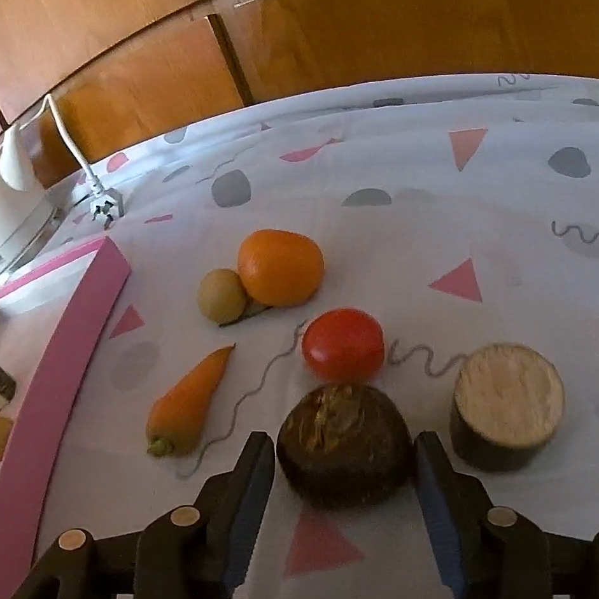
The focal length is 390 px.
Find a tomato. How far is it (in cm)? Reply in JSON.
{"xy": [344, 343], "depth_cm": 13.8}
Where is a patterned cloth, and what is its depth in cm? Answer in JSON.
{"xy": [574, 198], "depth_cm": 18.9}
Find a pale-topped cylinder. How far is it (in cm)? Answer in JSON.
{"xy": [507, 405], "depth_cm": 10.3}
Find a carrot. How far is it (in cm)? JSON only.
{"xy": [191, 399], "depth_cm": 14.4}
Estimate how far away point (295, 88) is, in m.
0.34
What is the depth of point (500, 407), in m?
0.10
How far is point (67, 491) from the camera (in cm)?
13.5
